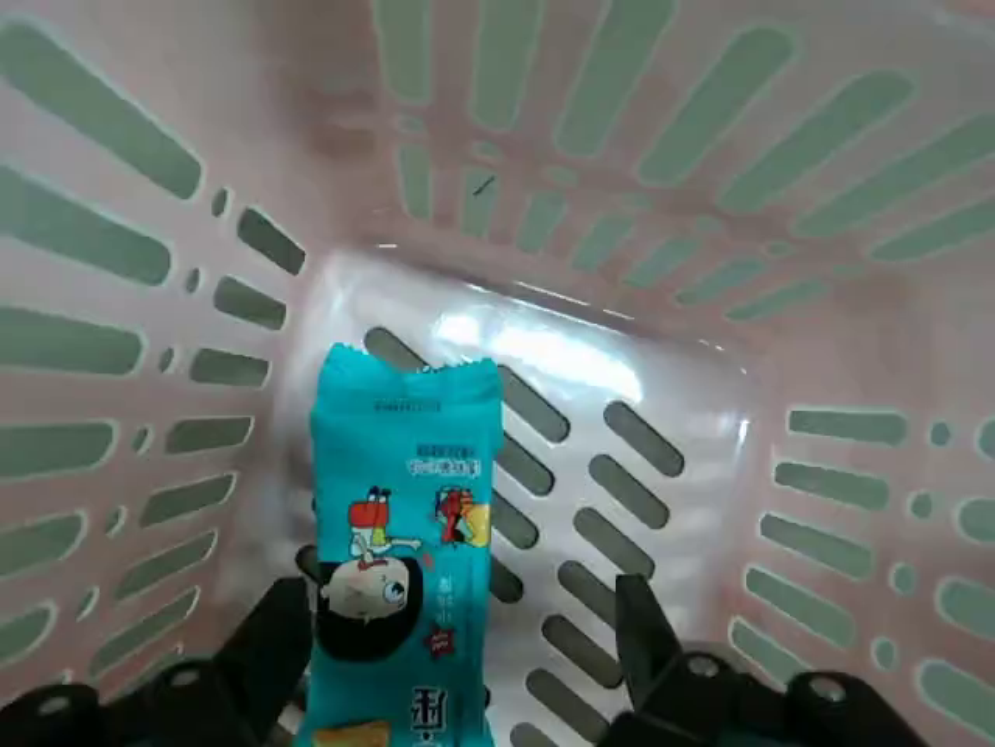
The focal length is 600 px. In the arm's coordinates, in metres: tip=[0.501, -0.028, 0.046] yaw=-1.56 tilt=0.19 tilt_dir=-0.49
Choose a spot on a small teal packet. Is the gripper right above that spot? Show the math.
Small teal packet: at (403, 543)
Going straight down, the gripper lands at: (465, 579)
Gap right in the image ≈ -0.017 m
Gap up in the image ≈ 0.010 m
Image right, in the arm's axes = (cos(yaw), sin(yaw)) = (cos(-1.56), sin(-1.56)) = (0.011, -1.000)
Image up, in the arm's axes = (-sin(yaw), cos(yaw)) = (1.000, 0.011)
Move = gap right × image right + gap up × image up = -0.017 × (0.011, -1.000) + 0.010 × (1.000, 0.011) = (0.010, 0.017) m
New position = tip + move = (0.501, -0.028) + (0.010, 0.017) = (0.511, -0.011) m
Length of the move = √(0.010² + 0.017²) = 0.01972 m
Lined up (within 0.02 m)? 0.01972 < 0.02, so yes
